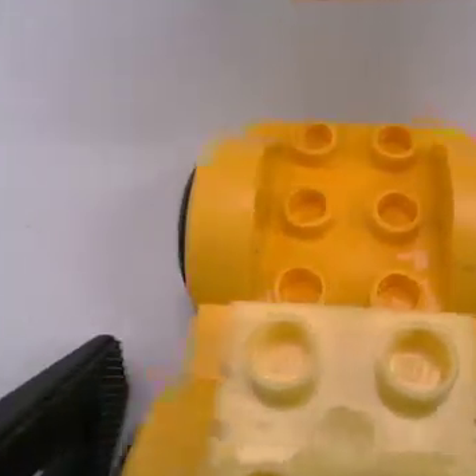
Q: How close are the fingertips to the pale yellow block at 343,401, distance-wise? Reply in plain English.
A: Straight-line range from the fingertips to the pale yellow block at 343,401: 34mm.
